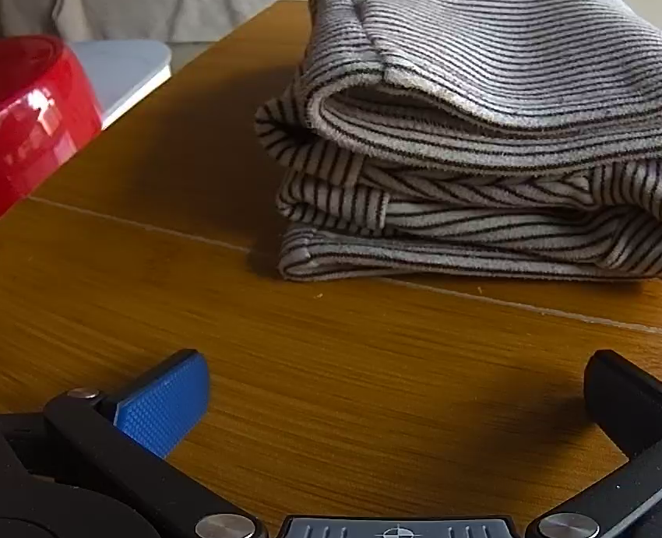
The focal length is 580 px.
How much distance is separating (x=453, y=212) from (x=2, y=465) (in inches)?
5.48

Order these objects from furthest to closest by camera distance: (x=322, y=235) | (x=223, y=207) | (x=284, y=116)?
(x=223, y=207) > (x=322, y=235) > (x=284, y=116)

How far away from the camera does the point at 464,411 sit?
0.150 meters

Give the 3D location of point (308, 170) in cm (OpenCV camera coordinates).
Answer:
(-0.7, -2.8, 16.8)

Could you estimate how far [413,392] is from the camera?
15.6 cm

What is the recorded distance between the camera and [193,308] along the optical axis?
0.607 ft

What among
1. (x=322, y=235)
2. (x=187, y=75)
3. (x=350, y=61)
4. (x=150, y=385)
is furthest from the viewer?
(x=187, y=75)

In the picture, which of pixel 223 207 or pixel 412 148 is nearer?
pixel 412 148

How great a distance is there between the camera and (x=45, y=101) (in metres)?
0.435

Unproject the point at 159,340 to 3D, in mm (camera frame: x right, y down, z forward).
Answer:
(-54, 23, 176)

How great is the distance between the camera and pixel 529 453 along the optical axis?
0.454 feet

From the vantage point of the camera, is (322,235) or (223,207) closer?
(322,235)

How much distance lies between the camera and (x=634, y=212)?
15.8 centimetres

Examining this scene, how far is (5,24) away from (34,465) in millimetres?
1591

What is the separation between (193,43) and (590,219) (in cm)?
114.2

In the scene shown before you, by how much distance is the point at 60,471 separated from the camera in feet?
0.305

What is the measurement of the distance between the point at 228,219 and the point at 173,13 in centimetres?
107.3

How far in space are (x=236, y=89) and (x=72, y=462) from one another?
0.248m

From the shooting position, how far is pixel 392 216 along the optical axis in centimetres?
17.4

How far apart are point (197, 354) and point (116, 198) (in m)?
0.116

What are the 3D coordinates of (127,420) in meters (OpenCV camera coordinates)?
(-0.039, 0.029, 0.103)

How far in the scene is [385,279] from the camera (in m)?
0.189

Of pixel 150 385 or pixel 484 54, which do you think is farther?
pixel 484 54
